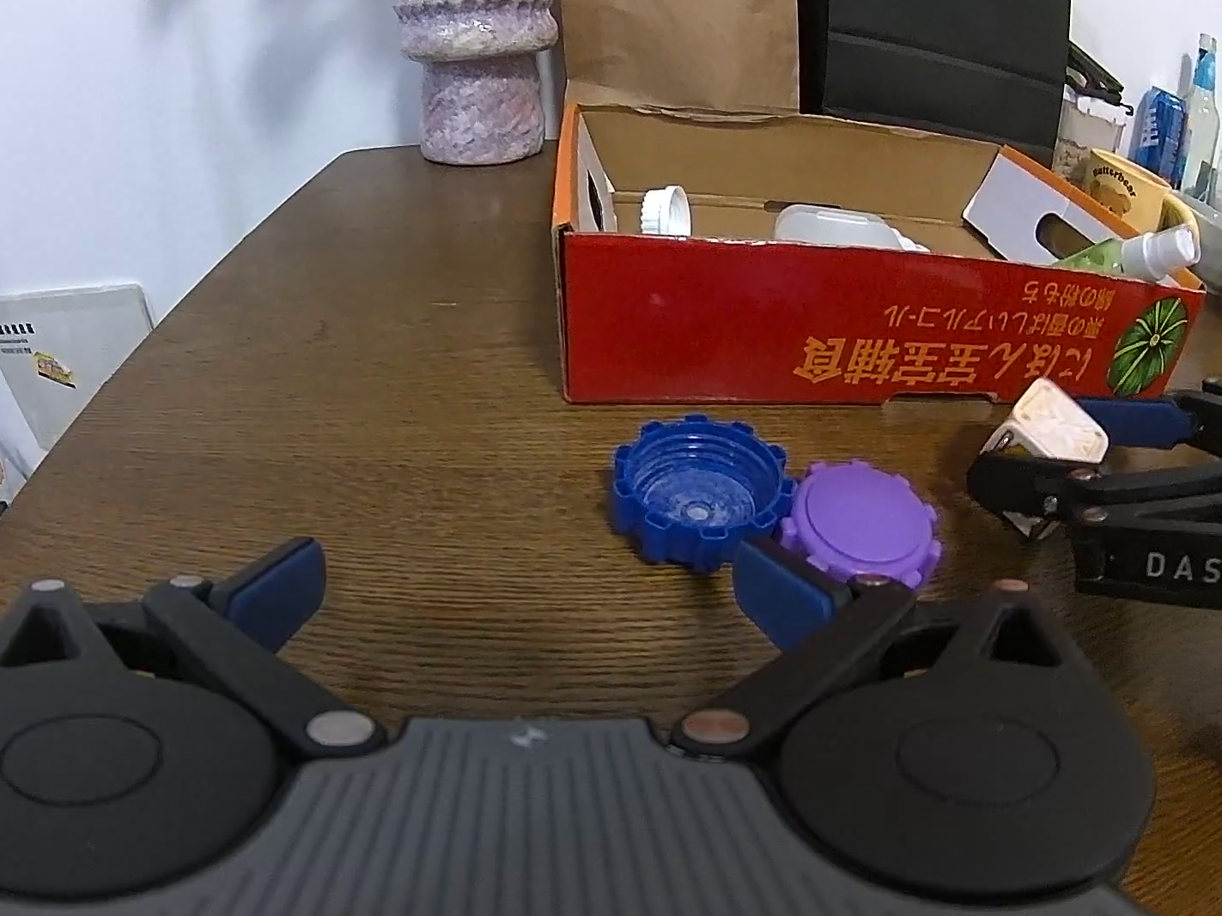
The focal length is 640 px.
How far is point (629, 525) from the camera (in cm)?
18.2
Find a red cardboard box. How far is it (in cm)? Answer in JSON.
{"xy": [723, 312], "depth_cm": 21.4}
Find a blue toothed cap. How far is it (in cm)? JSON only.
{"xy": [699, 487], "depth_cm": 18.8}
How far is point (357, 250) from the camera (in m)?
0.385
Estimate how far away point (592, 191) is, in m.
0.323
